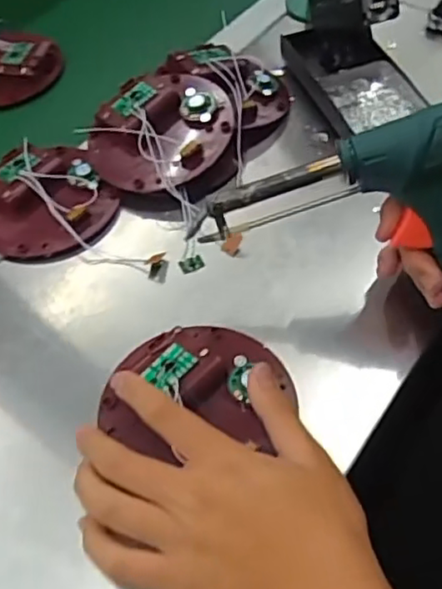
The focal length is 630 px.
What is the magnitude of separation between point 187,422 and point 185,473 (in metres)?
0.028

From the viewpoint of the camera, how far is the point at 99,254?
478 millimetres

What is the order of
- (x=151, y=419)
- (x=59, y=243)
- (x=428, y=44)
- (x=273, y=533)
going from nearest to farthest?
(x=273, y=533), (x=151, y=419), (x=59, y=243), (x=428, y=44)

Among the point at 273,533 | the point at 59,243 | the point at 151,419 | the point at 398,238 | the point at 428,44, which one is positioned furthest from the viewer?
the point at 428,44

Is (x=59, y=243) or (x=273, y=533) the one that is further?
(x=59, y=243)

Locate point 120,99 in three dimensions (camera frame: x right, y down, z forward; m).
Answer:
(-0.083, -0.161, 0.525)

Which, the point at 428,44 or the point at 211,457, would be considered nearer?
the point at 211,457

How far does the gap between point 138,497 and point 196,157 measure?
27.4 centimetres

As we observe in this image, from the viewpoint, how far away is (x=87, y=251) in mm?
479

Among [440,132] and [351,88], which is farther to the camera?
[351,88]

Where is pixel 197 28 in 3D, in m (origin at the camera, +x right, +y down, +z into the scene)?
(-0.033, -0.374, 0.898)

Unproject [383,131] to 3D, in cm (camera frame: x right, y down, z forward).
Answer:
(9.3, -9.4, 36.3)

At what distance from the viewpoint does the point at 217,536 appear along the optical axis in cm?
31.2

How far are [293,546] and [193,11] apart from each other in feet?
2.498

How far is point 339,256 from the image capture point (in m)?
0.461

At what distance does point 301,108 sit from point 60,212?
0.232 m

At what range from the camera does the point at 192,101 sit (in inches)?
20.38

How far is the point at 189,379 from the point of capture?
38.9cm

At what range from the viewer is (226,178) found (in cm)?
52.4

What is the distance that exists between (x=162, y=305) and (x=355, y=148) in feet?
0.617

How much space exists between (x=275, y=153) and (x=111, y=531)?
342 millimetres

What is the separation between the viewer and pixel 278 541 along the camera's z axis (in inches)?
11.97

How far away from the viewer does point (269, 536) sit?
0.305 metres
